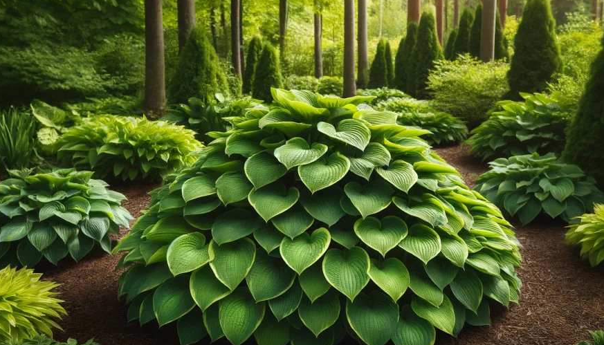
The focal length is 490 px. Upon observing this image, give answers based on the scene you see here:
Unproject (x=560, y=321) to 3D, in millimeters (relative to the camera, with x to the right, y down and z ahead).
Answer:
(1591, 922, 2962)

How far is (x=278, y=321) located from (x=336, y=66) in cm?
3148

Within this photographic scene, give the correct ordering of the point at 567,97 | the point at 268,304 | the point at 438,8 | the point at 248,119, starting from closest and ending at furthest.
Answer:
1. the point at 268,304
2. the point at 248,119
3. the point at 567,97
4. the point at 438,8

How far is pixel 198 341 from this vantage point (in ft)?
9.01

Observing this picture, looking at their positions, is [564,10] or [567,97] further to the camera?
[564,10]

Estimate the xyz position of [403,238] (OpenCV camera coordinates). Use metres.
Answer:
(0.56, 0.36, 2.66)

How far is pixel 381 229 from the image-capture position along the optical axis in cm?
270

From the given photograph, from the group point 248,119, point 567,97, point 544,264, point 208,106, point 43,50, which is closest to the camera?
point 248,119

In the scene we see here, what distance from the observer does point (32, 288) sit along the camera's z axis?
2926 mm

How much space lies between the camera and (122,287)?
2.98 m

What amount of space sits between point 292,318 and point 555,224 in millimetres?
3247

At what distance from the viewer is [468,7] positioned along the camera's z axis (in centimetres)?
1607

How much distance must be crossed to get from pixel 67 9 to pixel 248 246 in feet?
38.3

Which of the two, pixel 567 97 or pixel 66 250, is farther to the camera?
pixel 567 97

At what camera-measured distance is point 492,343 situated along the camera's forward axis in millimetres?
2730

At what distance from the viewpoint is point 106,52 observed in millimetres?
12990

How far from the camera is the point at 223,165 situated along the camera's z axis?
2.95 m

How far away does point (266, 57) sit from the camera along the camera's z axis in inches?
493

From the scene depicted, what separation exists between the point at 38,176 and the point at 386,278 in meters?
3.05

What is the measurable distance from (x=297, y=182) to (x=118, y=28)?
12.8m

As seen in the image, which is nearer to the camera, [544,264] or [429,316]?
[429,316]

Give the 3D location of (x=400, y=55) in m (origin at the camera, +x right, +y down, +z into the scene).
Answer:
(3.94, -4.68, 19.51)

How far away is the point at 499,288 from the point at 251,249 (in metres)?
1.55
